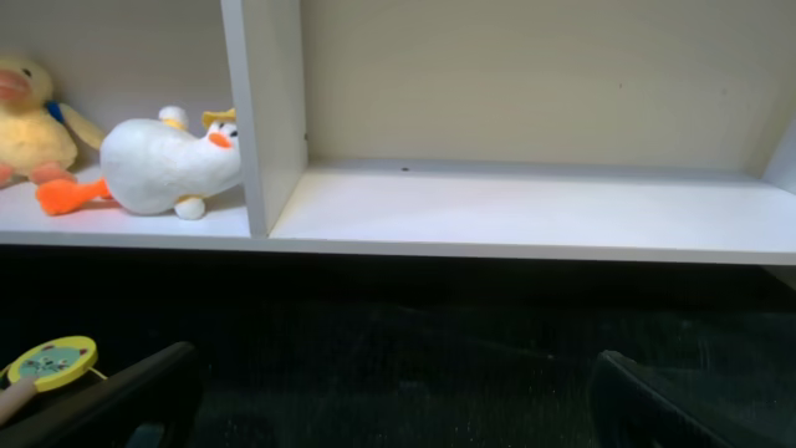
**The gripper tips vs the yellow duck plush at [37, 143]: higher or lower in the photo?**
The gripper tips are lower in the photo.

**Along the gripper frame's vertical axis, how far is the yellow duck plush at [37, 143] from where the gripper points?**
Go 36 mm down.

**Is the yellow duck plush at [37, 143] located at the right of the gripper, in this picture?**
no

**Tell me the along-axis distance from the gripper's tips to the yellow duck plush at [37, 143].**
The yellow duck plush at [37, 143]: 291 mm.

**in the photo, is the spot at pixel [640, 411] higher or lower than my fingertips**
In the photo, the spot at pixel [640, 411] appears lower than the fingertips.

